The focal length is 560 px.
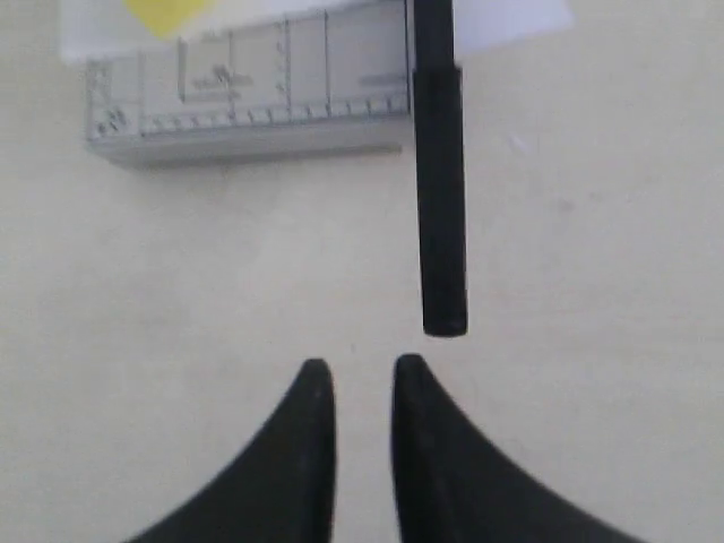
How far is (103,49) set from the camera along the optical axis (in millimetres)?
301

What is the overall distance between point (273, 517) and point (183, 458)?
0.876ft

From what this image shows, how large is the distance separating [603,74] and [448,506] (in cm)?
27.5

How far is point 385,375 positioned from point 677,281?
0.489 ft

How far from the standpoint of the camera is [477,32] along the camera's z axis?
30.0 centimetres

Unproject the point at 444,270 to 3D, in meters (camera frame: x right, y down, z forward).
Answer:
(0.033, 0.009, 0.218)

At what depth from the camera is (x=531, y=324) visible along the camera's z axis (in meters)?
0.280

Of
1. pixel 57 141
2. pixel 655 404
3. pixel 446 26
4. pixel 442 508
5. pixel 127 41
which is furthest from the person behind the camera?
pixel 57 141

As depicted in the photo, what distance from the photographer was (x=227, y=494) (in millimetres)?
70

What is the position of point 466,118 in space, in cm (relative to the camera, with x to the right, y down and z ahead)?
(5.7, -6.9, 29.8)

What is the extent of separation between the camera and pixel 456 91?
0.745ft

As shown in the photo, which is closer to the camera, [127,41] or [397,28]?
[397,28]

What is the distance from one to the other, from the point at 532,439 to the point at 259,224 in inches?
7.13

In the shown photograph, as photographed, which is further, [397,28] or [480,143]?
[480,143]

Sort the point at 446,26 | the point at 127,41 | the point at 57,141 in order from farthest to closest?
the point at 57,141, the point at 127,41, the point at 446,26

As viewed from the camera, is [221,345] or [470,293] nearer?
[470,293]

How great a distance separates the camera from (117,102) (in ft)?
0.975

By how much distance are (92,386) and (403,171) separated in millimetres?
214

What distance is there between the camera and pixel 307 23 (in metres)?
0.278

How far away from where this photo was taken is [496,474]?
73 mm

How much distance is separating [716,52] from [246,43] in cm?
23.3

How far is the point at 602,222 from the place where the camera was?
280 mm

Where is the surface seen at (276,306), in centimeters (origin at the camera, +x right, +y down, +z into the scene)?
(-4.6, 3.2, 30.7)
